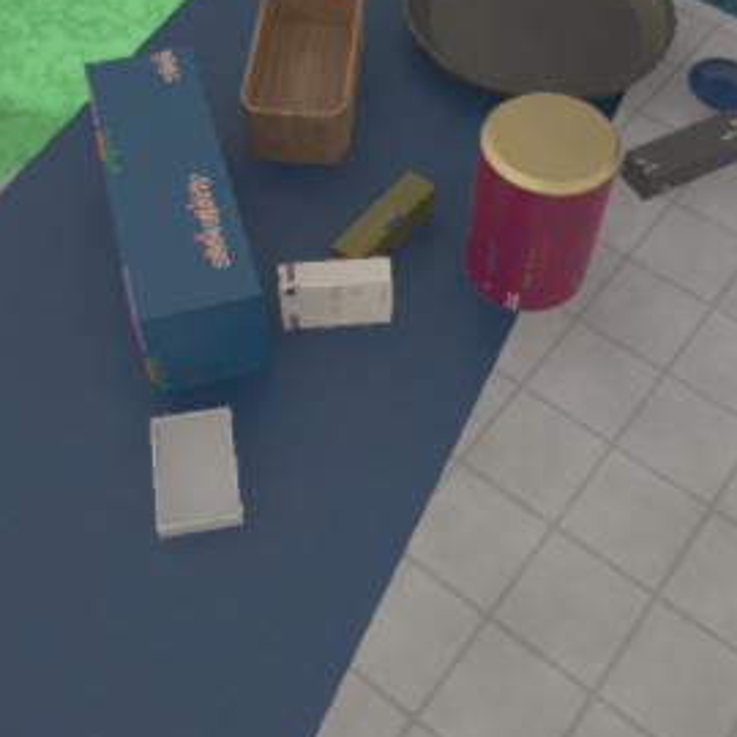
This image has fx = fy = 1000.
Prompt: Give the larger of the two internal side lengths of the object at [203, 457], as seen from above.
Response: 6.1 centimetres

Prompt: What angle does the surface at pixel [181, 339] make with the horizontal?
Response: 90 deg

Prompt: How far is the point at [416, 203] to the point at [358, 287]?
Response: 8.3 centimetres

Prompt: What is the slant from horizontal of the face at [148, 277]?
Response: 0 deg

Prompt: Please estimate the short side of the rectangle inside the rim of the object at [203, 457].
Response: 3.8 centimetres

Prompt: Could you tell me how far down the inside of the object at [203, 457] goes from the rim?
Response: 0.8 centimetres

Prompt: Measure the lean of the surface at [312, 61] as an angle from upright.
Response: 90 deg

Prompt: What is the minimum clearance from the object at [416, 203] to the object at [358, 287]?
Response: 1.0 centimetres

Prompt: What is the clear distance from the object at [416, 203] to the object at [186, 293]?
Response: 4.9 centimetres

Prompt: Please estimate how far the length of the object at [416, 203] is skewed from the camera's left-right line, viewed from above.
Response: 52 deg

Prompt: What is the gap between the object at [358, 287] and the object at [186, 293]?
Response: 1.2 centimetres

